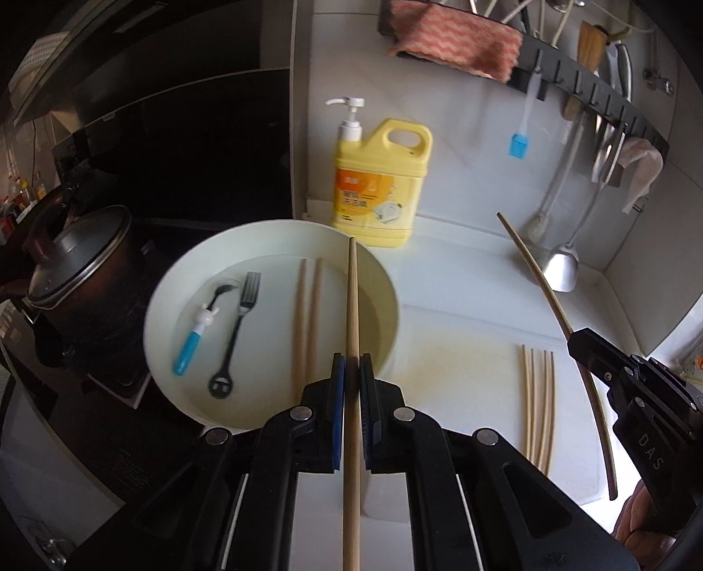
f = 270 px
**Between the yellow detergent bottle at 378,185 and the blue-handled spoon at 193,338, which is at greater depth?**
yellow detergent bottle

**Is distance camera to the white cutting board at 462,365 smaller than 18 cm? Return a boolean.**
False

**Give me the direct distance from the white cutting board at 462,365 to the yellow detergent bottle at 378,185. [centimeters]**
27.2

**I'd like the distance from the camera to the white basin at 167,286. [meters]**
0.275

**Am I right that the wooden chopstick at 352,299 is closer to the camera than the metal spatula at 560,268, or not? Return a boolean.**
True

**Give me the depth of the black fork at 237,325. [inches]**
11.9

